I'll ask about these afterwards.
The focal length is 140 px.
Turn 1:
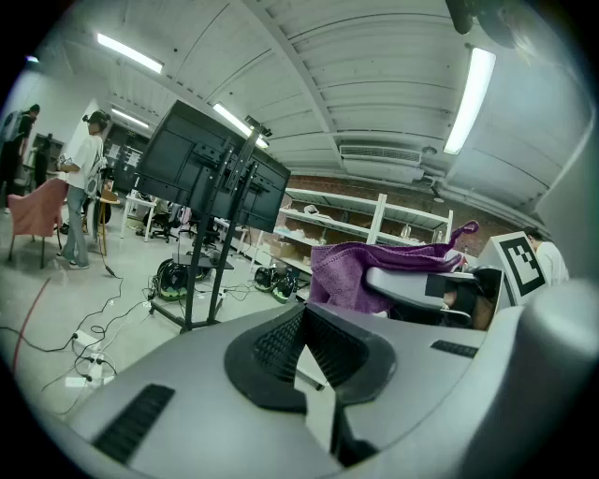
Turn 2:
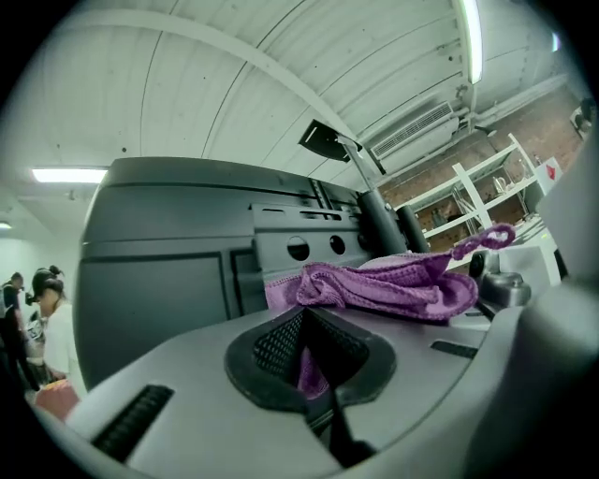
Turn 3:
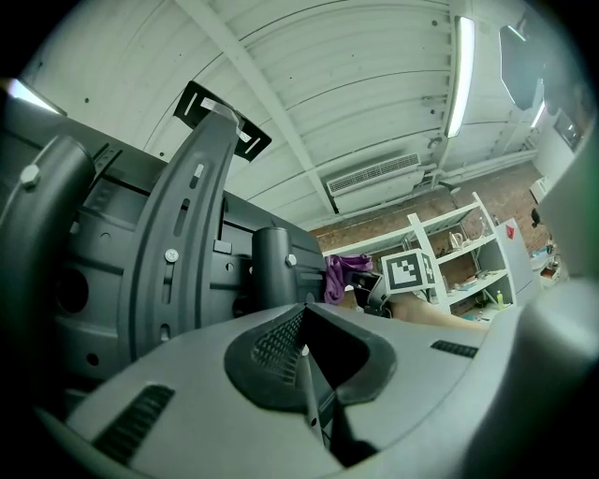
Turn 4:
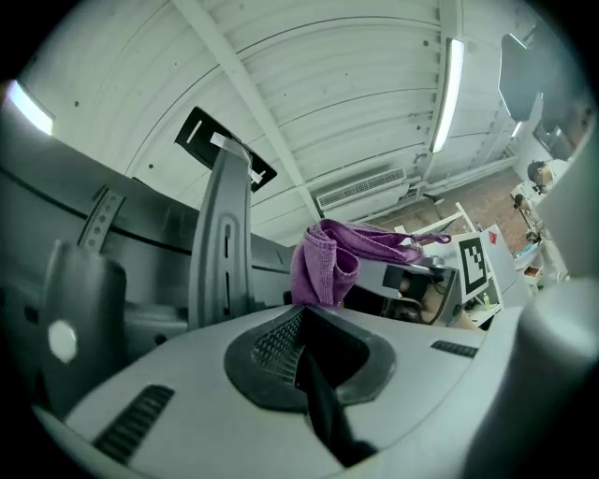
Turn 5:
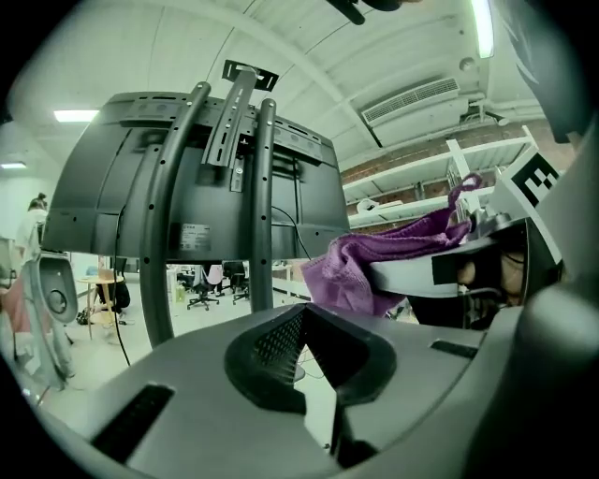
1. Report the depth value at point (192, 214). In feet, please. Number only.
0.9
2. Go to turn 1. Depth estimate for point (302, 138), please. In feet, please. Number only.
7.8
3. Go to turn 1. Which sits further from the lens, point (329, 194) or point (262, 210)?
point (329, 194)
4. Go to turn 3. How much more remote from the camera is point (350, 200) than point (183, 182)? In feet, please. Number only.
6.0
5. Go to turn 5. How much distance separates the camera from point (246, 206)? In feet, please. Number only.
1.2
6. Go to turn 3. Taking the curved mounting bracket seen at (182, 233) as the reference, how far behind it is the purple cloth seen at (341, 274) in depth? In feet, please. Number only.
0.6
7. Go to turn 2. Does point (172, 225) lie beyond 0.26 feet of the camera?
Yes.
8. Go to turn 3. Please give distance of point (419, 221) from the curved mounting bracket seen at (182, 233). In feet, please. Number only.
6.0
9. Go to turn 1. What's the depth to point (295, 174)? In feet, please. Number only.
11.5
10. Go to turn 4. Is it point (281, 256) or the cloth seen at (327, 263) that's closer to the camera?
cloth seen at (327, 263)
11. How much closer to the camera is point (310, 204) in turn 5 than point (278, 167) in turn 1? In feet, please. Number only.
2.6
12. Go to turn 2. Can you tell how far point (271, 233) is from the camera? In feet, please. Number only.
0.5
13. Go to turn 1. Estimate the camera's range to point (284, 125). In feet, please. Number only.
7.1
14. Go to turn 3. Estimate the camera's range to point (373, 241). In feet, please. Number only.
4.8
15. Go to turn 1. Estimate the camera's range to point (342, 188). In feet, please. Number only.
9.3
